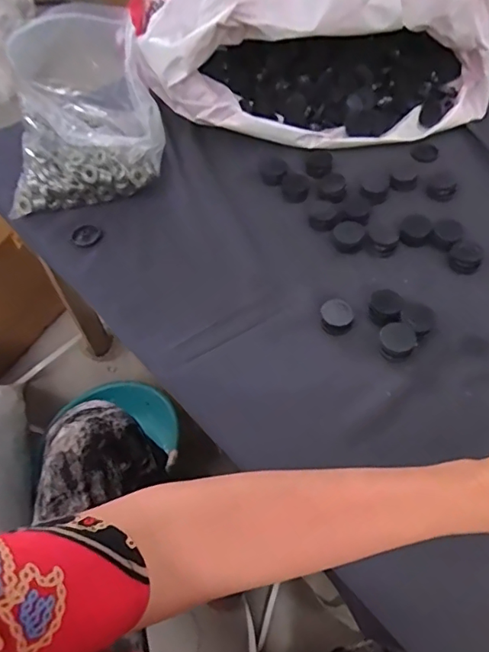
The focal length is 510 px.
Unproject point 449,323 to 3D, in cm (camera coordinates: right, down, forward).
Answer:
(20.8, -0.2, 50.9)

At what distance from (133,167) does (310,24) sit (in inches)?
10.45

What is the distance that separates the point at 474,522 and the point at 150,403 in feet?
2.406

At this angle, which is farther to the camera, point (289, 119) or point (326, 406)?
point (289, 119)

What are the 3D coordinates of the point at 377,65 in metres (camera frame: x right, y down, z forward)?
(0.194, -0.380, 0.748)

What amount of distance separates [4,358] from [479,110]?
0.969 meters

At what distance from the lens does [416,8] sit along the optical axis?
2.061 feet

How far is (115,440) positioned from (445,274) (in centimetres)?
39.3

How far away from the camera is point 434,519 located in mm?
325

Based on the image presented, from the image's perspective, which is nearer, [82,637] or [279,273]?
[82,637]

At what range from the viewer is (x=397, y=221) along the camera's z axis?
58.5cm

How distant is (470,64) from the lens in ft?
2.378

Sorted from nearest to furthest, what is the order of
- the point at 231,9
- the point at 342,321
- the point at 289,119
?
the point at 342,321
the point at 231,9
the point at 289,119

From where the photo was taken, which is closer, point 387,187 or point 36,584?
point 36,584

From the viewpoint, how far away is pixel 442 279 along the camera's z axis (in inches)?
21.59

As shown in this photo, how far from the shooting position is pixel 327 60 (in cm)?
73.2

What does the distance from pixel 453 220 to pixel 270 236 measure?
0.680 feet

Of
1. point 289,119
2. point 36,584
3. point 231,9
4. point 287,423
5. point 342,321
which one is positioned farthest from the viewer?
point 289,119

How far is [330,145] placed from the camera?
27.11 inches

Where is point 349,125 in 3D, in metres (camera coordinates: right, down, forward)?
(0.144, -0.274, 0.701)

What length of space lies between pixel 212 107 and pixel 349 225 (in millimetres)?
243

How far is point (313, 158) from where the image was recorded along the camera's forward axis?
0.681m

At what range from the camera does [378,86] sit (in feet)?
2.418
